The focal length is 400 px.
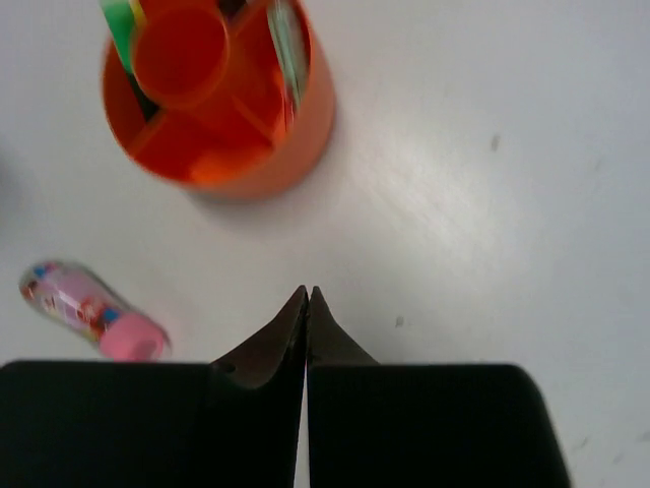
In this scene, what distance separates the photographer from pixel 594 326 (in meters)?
0.29

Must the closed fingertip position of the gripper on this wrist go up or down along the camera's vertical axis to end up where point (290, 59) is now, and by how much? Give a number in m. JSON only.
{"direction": "up", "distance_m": 0.138}

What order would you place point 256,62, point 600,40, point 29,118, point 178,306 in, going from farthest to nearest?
1. point 29,118
2. point 178,306
3. point 600,40
4. point 256,62

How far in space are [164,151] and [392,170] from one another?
0.563ft

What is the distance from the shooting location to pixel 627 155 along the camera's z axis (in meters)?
0.28

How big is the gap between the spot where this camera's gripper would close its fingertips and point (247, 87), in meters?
0.16

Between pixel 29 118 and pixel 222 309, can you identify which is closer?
pixel 222 309

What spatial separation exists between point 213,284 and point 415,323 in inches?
6.92

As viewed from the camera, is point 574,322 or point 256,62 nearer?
point 256,62

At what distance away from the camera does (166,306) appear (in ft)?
1.18

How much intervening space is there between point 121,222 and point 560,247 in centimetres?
37.4

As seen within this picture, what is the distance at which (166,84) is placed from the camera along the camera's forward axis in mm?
252

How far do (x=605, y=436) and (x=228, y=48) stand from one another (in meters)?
0.36

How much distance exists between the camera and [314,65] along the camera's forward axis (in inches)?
9.44

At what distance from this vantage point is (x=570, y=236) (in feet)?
0.95

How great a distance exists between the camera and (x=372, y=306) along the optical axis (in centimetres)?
32.1

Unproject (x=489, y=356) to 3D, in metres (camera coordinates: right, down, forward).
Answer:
(0.125, 0.081, 0.301)

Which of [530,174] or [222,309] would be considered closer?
[530,174]

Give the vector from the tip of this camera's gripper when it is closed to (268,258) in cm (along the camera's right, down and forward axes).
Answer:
(-4.2, -0.9, 19.0)

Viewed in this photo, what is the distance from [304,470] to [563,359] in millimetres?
285

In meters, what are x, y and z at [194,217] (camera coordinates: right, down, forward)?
(-0.117, -0.030, 0.355)

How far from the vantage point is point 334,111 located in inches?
12.30

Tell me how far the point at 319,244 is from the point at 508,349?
0.17 m

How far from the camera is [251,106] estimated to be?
10.33 inches

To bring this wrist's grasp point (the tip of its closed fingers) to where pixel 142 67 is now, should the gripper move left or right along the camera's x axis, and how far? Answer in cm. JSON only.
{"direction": "left", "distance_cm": 10.4}

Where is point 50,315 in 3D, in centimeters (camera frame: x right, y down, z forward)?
(-23.7, 5.6, 33.9)

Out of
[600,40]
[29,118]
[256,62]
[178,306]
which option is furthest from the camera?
[29,118]
